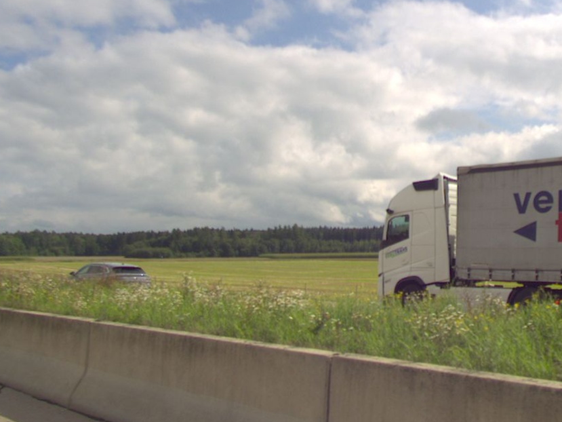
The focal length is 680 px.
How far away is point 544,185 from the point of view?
15.3 m

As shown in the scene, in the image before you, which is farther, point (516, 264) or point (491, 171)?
point (491, 171)

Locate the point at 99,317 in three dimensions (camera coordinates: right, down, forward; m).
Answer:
(-1.96, 1.16, 7.93)

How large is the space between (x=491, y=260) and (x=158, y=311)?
1105 cm

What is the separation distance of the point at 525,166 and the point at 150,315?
440 inches

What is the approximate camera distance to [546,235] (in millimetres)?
15110

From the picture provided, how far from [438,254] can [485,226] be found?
1616 millimetres

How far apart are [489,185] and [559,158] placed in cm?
205

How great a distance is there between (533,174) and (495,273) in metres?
2.57

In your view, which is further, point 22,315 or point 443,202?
point 443,202

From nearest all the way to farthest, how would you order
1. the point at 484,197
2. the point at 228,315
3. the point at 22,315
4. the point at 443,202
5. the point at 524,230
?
the point at 228,315 < the point at 22,315 < the point at 524,230 < the point at 484,197 < the point at 443,202

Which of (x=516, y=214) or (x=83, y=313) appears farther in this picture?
(x=516, y=214)

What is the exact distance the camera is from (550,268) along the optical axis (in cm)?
1495

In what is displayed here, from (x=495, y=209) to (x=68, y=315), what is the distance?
11519mm

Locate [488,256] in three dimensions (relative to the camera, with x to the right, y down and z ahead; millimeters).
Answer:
(5221, 1090, 16390)

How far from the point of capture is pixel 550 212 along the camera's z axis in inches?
594

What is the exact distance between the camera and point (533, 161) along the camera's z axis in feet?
51.1

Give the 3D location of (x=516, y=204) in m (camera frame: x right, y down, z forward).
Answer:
(5.74, -0.17, 15.79)

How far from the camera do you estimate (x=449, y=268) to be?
17314 millimetres

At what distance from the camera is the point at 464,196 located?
17182mm

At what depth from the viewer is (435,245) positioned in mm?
17838

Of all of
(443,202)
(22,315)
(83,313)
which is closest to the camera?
(83,313)

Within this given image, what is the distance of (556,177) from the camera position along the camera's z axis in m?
15.1
